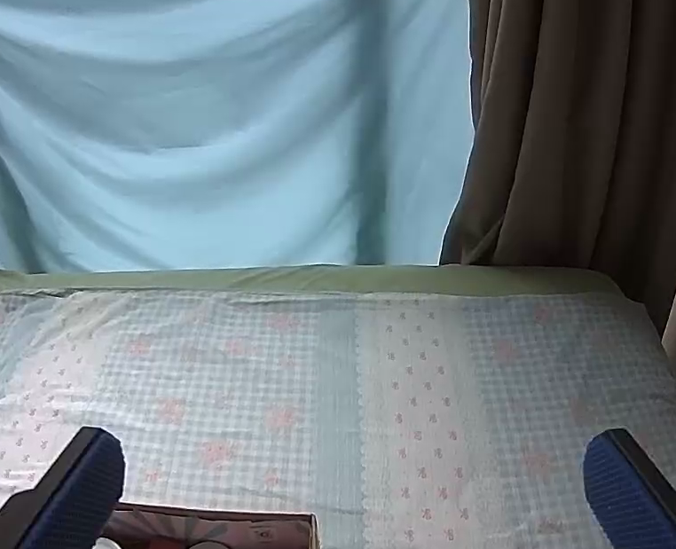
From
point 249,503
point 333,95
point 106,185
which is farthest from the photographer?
point 106,185

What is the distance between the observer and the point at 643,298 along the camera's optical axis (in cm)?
98.6

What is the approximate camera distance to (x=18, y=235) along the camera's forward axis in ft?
4.10

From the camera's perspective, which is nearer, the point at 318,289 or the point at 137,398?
the point at 137,398

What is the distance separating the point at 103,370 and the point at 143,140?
0.51 meters

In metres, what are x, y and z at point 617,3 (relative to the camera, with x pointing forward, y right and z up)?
(0.709, 0.444, 0.436)

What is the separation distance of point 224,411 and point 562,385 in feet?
1.64

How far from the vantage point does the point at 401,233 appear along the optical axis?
123.2cm

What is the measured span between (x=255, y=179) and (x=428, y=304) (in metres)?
0.47

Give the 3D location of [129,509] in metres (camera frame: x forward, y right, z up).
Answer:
(0.536, -0.233, -0.261)

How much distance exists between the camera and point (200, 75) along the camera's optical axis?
1.01m

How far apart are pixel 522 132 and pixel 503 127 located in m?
0.04

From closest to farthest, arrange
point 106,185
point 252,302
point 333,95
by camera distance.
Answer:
point 252,302, point 333,95, point 106,185

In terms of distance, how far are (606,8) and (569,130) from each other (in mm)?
226

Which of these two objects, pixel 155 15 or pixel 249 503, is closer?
pixel 249 503

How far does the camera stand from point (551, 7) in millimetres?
714

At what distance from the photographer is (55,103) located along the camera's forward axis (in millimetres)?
1037

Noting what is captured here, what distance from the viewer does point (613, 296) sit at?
911 mm

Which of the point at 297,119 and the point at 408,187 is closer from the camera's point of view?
the point at 297,119

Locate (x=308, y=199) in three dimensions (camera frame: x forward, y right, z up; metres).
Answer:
(1.172, -0.064, 0.161)

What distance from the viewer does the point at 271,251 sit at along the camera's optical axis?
4.065 feet

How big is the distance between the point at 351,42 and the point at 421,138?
0.25 metres

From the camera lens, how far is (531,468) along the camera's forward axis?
25.52 inches
